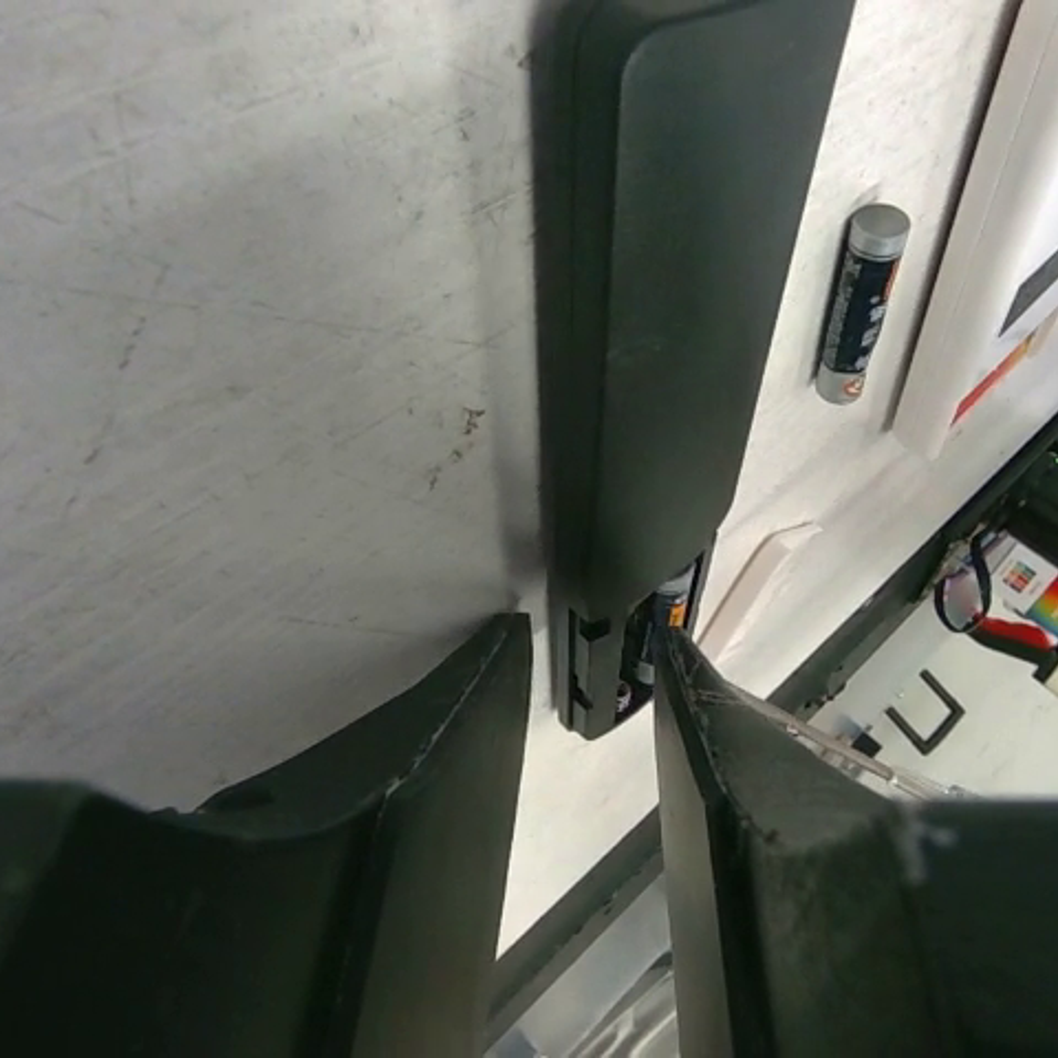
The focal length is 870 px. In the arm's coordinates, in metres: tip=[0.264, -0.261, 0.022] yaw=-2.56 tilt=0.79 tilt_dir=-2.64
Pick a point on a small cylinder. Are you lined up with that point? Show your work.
Small cylinder: at (878, 230)
Going straight down, the gripper lands at: (585, 636)
Offset right in the picture ≈ 0.073 m
Offset up in the picture ≈ 0.043 m
Picture right, in the arm's axes = (cos(yaw), sin(yaw)) = (cos(-2.56), sin(-2.56)) = (-0.836, -0.549)
Picture up, in the arm's axes = (-sin(yaw), cos(yaw)) = (0.549, -0.836)
Move = offset right * picture right + offset up * picture up = 0.073 * (-0.836, -0.549) + 0.043 * (0.549, -0.836) = (-0.037, -0.076) m
Target = tip + move = (0.264, -0.261) + (-0.037, -0.076) = (0.227, -0.337) m
Distance to move = sqrt((-0.037)^2 + (-0.076)^2) = 0.085 m
Lined up (within 0.02 m)? 0.085 >= 0.02, so no
